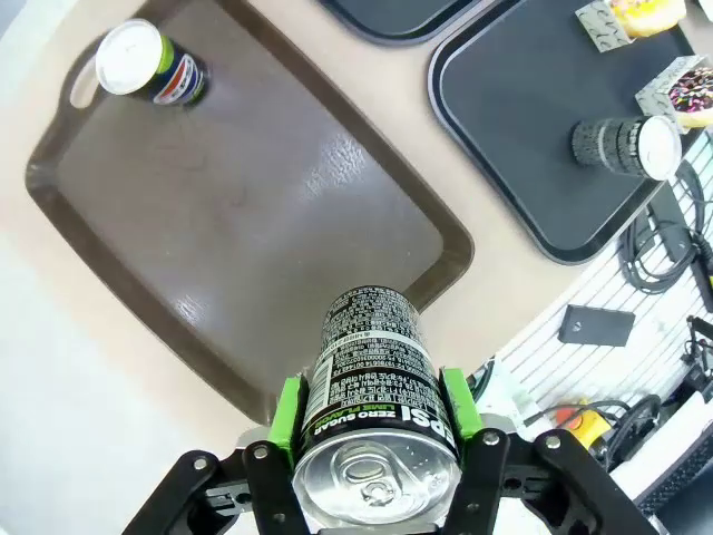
Tell me the distance between the camera and the brown tray near (257, 223). Answer in a sentence.
Answer: Measured from the camera, the brown tray near (257, 223) is 360 mm away.
How far are point (501, 215) and the brown tray near (257, 223) from each other? Answer in a sentence.
Answer: Going straight from point (501, 215) to the brown tray near (257, 223) covers 231 mm.
i need the depth for point (566, 369)
Answer in a sentence.
Answer: The z-distance from the camera to point (566, 369) is 604 mm.
distance from camera to point (587, 112)? Answer in a sentence.
Answer: The range from the camera to point (587, 112) is 344 mm.
Need depth of point (108, 94) from the camera. Answer in a sentence.
Answer: The camera is separated from point (108, 94) by 313 mm.
